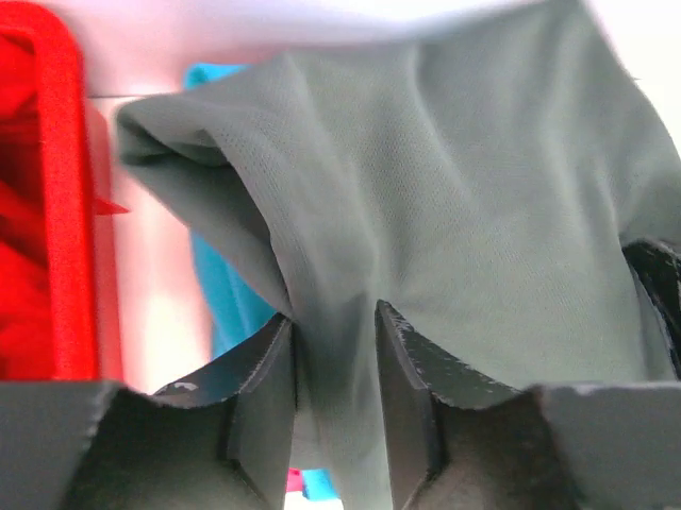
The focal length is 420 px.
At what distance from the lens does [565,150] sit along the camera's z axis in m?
0.173

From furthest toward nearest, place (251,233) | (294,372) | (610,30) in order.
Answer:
(610,30) → (251,233) → (294,372)

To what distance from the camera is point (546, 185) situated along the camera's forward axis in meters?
0.167

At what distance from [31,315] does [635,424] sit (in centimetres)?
23.8

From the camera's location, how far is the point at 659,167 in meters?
0.170

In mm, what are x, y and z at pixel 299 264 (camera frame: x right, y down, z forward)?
(-13, 1, 125)

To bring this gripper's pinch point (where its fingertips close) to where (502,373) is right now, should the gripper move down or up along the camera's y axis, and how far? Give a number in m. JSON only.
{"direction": "down", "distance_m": 0.026}

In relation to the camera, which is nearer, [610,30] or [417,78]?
[417,78]

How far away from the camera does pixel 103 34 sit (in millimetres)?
189

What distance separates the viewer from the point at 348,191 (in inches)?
5.86

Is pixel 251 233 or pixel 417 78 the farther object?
pixel 417 78

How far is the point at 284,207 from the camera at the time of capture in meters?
0.125

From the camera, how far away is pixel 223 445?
0.052m

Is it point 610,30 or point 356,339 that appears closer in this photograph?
point 356,339

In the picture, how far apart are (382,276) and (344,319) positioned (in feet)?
0.087

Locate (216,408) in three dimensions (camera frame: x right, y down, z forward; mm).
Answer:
(-15, 17, 49)

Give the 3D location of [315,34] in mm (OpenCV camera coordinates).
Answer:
(-14, -113, 206)

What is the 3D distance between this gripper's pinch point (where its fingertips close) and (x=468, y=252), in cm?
5.4

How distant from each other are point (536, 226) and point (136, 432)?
0.162 meters

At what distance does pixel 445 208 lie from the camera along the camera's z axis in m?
0.157

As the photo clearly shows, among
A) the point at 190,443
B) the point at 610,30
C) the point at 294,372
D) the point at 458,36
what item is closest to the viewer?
the point at 190,443

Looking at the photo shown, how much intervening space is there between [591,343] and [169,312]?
202mm

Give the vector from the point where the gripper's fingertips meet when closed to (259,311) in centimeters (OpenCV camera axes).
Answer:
(-2.9, 0.1, 0.5)

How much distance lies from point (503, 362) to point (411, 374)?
0.307 feet

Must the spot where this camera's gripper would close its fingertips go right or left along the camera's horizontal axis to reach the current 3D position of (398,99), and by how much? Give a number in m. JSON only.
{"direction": "right", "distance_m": 0.023}

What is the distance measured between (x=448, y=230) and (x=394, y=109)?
0.168 feet

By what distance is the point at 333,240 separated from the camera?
136 millimetres
